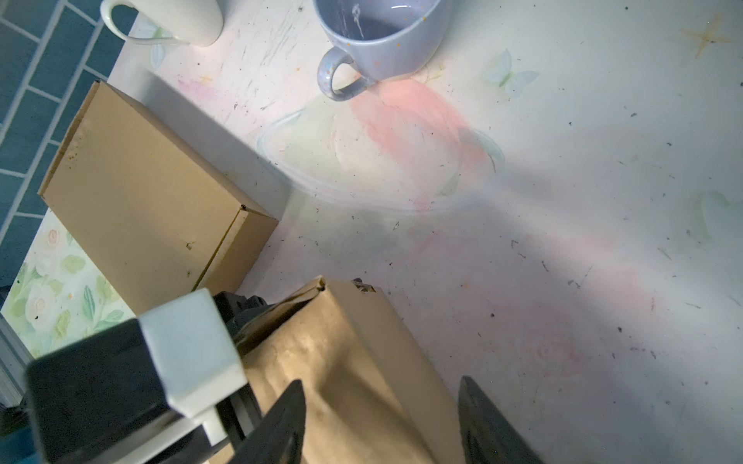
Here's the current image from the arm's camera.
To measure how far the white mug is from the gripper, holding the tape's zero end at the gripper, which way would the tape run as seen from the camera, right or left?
left
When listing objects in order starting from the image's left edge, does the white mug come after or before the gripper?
before
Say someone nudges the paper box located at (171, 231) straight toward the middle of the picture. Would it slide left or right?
right
